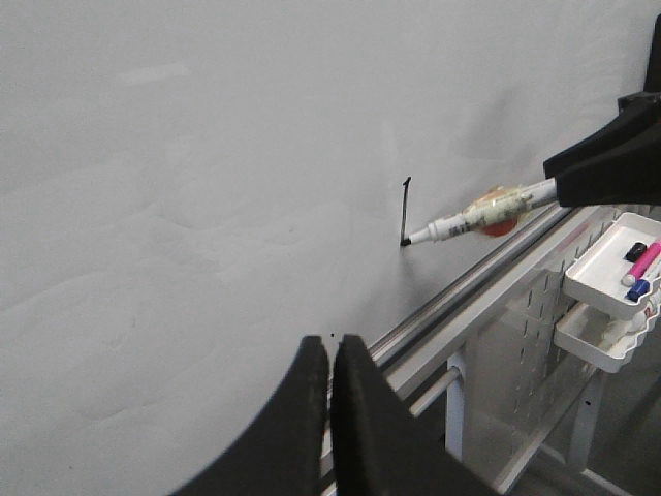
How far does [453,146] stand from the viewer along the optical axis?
0.35 meters

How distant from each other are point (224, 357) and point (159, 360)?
0.123 ft

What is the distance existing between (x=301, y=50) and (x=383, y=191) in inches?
4.25

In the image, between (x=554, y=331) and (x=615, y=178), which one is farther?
(x=554, y=331)

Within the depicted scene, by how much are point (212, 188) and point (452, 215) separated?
0.661 ft

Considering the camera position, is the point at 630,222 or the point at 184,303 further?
the point at 630,222

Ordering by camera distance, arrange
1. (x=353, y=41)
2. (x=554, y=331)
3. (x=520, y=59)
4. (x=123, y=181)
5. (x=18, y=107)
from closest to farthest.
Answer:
1. (x=18, y=107)
2. (x=123, y=181)
3. (x=353, y=41)
4. (x=520, y=59)
5. (x=554, y=331)

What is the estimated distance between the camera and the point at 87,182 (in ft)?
0.64

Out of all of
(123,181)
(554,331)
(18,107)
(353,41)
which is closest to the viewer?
(18,107)

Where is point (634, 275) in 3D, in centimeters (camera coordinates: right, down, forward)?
(36.3, 5.7, 61.5)

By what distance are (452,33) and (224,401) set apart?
0.25 meters

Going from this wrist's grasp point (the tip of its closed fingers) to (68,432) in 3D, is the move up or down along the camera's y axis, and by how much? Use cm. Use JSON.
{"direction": "down", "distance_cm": 5.8}

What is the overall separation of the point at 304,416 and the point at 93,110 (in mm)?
151

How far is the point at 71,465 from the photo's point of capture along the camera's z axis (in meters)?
0.24

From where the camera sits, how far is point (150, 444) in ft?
0.86

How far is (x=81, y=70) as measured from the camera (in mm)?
176

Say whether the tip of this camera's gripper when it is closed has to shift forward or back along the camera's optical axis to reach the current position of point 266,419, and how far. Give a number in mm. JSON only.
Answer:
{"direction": "back", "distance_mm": 38}

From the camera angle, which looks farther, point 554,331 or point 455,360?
point 554,331

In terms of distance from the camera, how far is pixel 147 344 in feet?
0.79

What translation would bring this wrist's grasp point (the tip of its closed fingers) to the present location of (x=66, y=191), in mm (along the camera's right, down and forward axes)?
(-97, -46, 74)

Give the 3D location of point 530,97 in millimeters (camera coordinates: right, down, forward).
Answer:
(158, -103, 406)

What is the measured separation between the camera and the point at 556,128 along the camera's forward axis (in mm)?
460

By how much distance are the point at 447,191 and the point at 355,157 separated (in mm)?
100

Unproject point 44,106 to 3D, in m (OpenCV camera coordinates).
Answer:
(-0.096, -0.040, 0.173)

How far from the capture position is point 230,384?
285 mm

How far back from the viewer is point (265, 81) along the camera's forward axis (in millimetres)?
232

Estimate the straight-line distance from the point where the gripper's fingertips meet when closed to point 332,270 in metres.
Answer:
0.19
